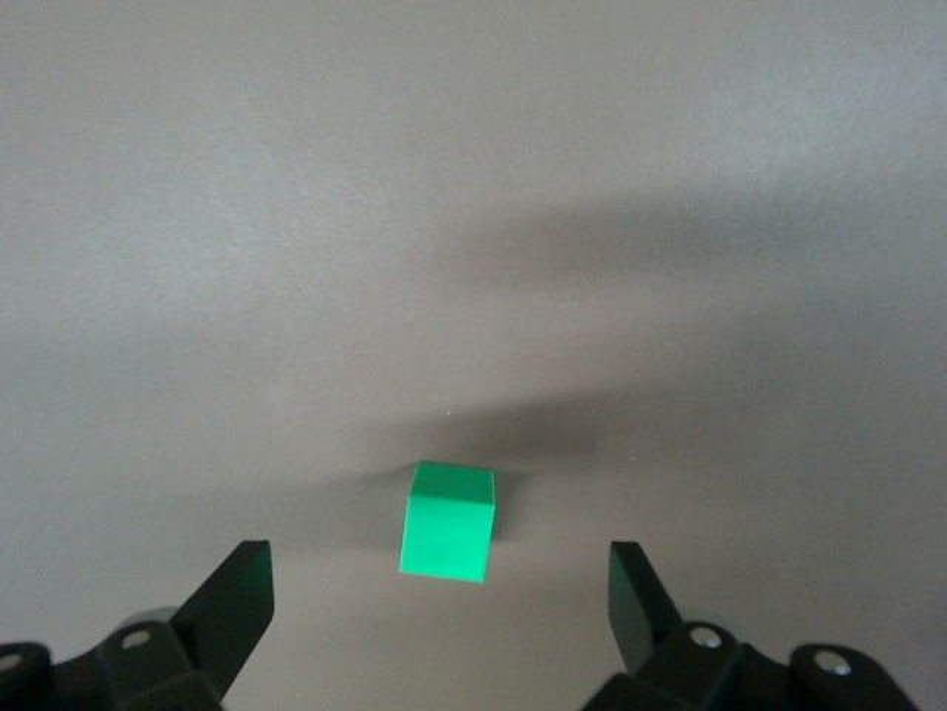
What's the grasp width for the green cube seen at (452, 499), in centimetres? 3.3
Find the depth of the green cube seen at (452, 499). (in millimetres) 219
